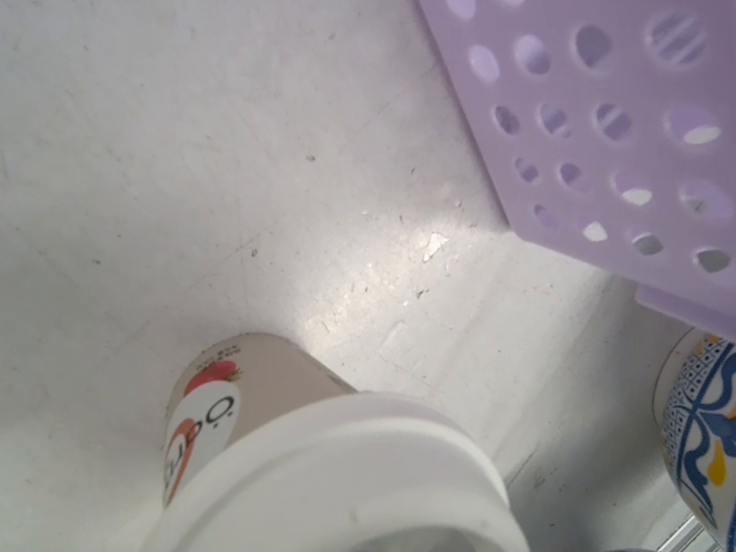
Query: Tell me the distance from the viewpoint to the point at (657, 113). [cm]
Result: About 10.1 centimeters
Query: Depth estimate for the point at (378, 189), please. [cm]
Result: About 14.0 centimeters
Query: What's the distance from my viewpoint to the point at (307, 7) (cm)?
Result: About 11.8 centimeters
Query: I want to know how far the point at (307, 7) is from the point at (657, 113). [cm]
Result: About 7.6 centimeters
Query: Camera-to-point at (450, 47) range (cm)?
Result: About 13.0 centimeters
Query: The point at (312, 276) — depth (cm)?
Result: About 13.7 centimeters
